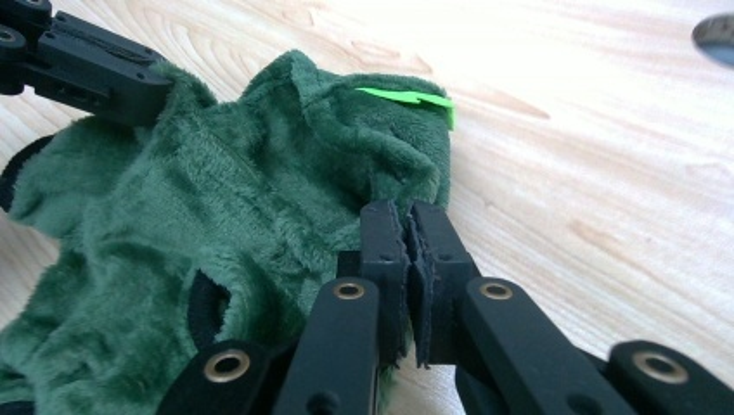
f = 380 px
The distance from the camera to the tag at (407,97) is 14.3 centimetres.
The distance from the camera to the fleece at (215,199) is 13.2 centimetres.
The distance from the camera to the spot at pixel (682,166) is 16.9 centimetres.
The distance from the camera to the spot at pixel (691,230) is 15.3 centimetres.
